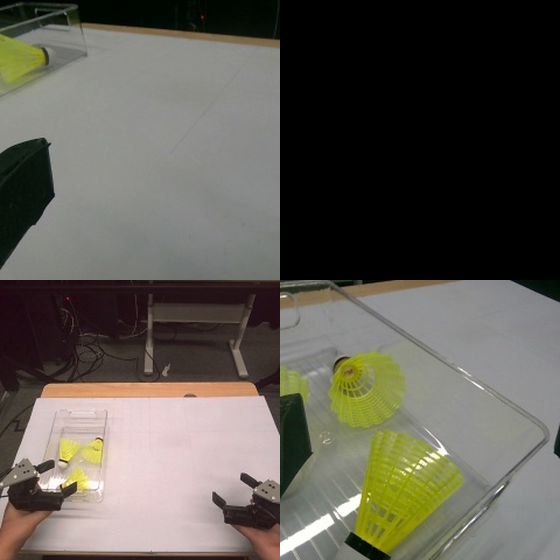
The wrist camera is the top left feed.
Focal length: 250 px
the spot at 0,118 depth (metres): 0.299
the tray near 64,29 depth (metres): 0.387
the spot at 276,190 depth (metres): 0.173
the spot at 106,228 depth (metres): 0.168
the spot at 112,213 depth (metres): 0.176
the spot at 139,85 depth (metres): 0.324
